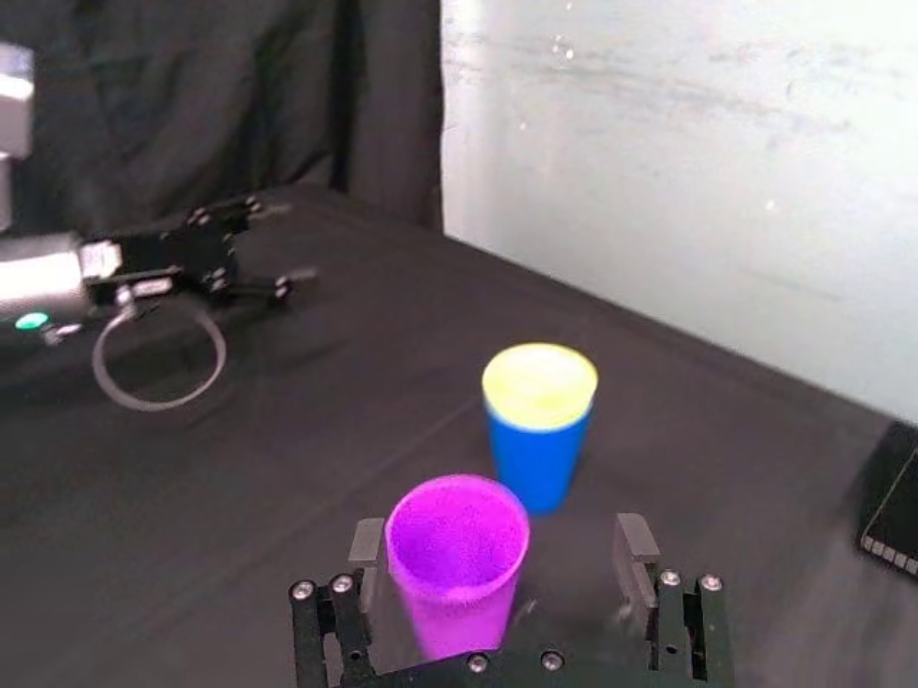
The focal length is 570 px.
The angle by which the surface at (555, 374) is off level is 3°.
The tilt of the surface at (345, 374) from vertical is 90°.
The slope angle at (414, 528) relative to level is 84°.
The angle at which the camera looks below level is 35°.
